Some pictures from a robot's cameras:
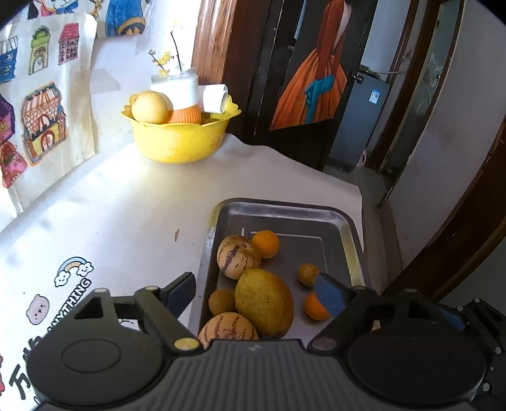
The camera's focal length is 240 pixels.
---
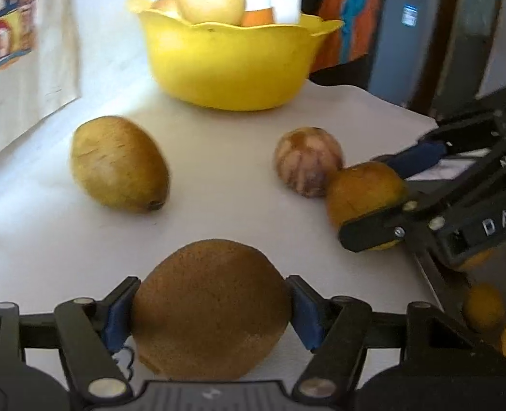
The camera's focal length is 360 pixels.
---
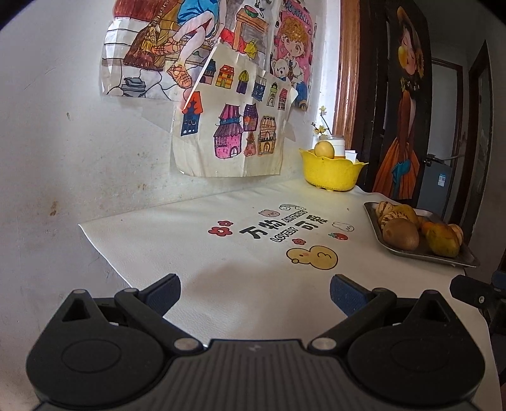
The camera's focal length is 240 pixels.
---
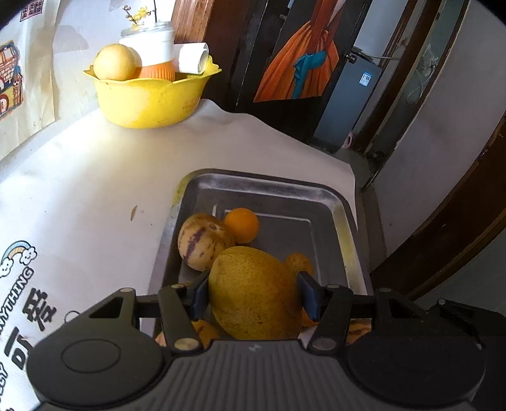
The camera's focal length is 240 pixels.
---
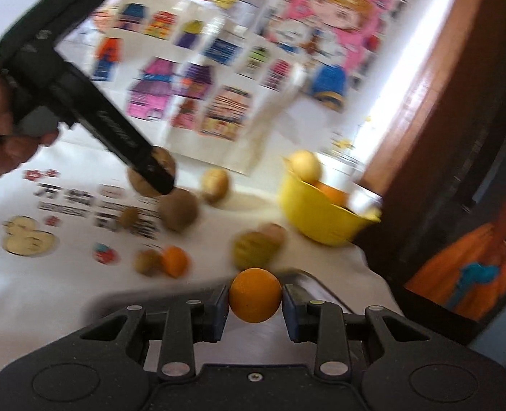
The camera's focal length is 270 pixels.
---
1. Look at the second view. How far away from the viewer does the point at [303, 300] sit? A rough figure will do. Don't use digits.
Twelve centimetres
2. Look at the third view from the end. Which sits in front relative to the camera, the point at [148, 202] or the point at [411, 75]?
The point at [148, 202]
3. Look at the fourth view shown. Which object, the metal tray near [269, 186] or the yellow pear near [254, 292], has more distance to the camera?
The metal tray
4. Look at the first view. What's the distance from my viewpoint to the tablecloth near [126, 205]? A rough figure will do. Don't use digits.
Thirty centimetres
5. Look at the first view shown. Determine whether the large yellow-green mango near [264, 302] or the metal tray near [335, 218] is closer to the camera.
The large yellow-green mango
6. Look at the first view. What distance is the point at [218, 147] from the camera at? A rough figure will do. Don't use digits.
Forty-five centimetres
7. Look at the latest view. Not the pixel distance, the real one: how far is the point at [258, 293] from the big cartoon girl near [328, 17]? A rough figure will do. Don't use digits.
Fifty-two centimetres
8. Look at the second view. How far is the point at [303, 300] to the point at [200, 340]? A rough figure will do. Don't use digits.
Four centimetres
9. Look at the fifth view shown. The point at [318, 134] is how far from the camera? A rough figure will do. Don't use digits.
Fifty-six centimetres
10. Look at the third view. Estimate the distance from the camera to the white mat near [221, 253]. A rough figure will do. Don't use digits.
Twenty-five centimetres
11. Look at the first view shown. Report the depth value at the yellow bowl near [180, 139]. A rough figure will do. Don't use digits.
Thirty-three centimetres
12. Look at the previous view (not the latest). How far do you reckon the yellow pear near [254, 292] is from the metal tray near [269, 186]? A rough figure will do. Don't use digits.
Nineteen centimetres
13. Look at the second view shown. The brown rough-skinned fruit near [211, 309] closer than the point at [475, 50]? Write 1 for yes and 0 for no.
1
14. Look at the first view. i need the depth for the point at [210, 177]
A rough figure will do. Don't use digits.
Thirty-eight centimetres
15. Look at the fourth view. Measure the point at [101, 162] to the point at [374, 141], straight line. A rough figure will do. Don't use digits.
Two hundred twenty-eight centimetres
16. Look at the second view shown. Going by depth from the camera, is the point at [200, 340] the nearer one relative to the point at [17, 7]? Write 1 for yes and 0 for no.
1
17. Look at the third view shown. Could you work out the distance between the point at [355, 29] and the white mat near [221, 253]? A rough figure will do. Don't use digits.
Eighty-nine centimetres
